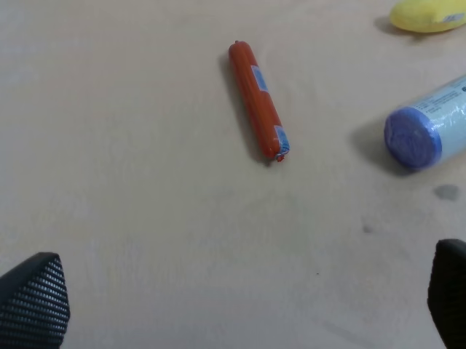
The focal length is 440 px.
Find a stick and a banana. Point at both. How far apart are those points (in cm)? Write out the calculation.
Stick: at (259, 99), depth ≈ 45.6 cm
Banana: at (429, 15), depth ≈ 52.9 cm
Gap across the image ≈ 23.2 cm
Depth gap = 52.9 - 45.6 = 7.3 cm
Distance = √(gap across the image² + depth gap²) = √(23.2² + 7.3²) = 24.3 cm
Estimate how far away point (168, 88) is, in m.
0.495
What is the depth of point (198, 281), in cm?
36.9
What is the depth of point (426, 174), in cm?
43.4
